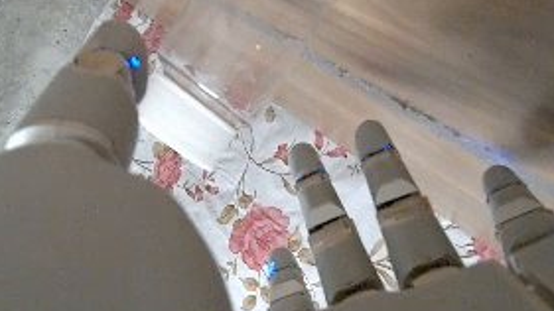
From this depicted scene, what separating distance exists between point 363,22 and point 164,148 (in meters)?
0.53

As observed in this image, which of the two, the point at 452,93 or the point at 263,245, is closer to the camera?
the point at 452,93

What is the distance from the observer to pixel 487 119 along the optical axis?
178mm

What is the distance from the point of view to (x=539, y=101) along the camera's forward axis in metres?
0.14

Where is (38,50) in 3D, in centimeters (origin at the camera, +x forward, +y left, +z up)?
(83.0, 45.2, 18.1)

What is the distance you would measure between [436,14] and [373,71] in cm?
8.2

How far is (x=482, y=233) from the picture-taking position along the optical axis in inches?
15.57

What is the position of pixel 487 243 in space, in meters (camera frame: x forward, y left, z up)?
(0.413, -0.197, -0.077)

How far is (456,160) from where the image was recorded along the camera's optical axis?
0.841ft

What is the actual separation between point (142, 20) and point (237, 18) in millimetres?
641

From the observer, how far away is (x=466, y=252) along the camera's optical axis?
0.45 metres

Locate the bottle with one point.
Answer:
(233,40)

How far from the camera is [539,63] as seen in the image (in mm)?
125

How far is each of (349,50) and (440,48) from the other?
66mm

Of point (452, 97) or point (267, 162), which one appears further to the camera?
point (267, 162)

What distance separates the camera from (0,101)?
82.3cm

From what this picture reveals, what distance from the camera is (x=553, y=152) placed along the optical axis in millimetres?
165

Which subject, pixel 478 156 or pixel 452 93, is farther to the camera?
pixel 478 156
